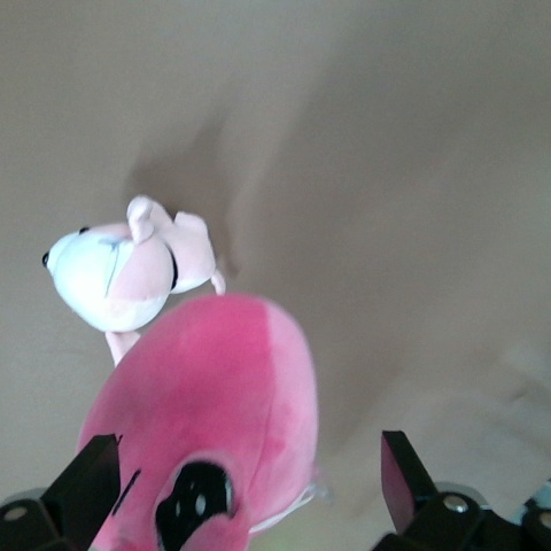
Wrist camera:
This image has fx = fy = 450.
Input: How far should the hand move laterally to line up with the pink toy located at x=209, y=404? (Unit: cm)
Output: left by 1.8 centimetres
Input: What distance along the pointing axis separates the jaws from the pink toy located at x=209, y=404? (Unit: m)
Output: approximately 0.022 metres
